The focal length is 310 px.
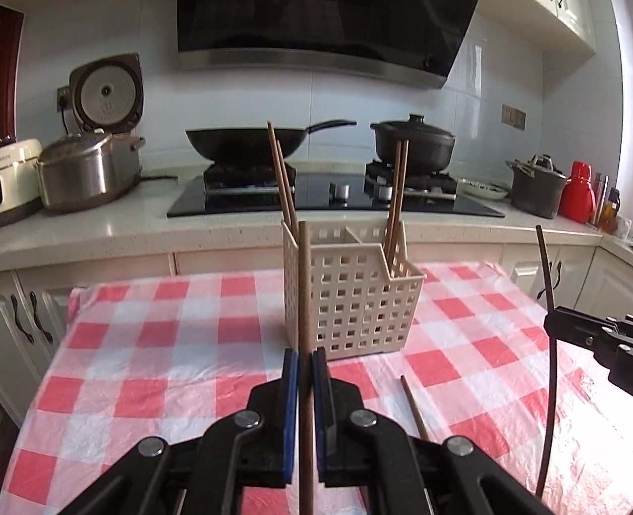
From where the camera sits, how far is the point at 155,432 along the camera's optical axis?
0.771 feet

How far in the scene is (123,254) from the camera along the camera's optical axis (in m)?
0.461

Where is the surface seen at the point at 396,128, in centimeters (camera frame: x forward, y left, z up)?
(74.7, -20.8, 33.8)

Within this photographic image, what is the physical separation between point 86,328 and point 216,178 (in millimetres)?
435

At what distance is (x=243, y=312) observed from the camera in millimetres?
434

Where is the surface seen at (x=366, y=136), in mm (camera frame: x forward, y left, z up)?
(1089, -188, 452)

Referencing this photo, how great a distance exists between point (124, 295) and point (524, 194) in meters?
1.120

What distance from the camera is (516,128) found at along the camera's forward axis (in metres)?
1.206

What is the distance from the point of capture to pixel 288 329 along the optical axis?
14.66 inches

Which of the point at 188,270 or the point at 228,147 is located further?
the point at 228,147

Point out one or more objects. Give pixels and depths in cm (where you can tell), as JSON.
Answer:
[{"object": "wok", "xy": [246, 144], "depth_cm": 64.4}, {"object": "white slotted utensil basket", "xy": [357, 303], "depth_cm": 32.5}, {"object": "black pot", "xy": [413, 144]}, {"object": "checked tablecloth", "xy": [155, 379], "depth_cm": 29.7}, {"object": "stove", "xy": [332, 198], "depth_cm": 68.5}, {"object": "brown chopstick", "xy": [303, 294], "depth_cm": 12.5}]

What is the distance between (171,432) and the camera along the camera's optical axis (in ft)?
0.781

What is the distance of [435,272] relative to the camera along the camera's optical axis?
0.599m

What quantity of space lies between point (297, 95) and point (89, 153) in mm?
692

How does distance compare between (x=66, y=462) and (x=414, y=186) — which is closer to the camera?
(x=66, y=462)

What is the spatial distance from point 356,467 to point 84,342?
43.1 cm

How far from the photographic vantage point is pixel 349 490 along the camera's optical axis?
0.667ft

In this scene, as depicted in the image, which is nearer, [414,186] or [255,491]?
[255,491]
